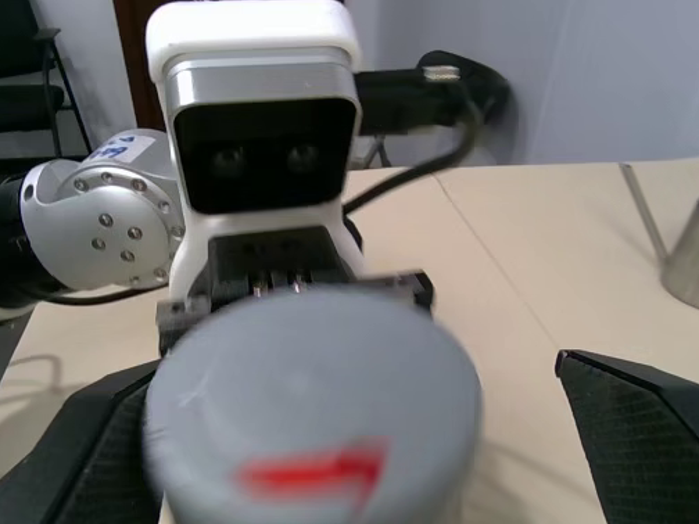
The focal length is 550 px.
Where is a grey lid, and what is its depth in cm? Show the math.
Location: (290, 380)
Edges: (144, 440), (480, 396)
Size in pixels = √((480 - 144)² + (440 - 396)²) = 339 px
Actual size ≈ 4.5 cm
Distance = focal length × actual size / size in pixels = 550 × 4.5 / 339 = 7.3 cm
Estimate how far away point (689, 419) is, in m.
0.07
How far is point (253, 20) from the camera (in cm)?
11.7
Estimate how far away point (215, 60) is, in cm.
11.6
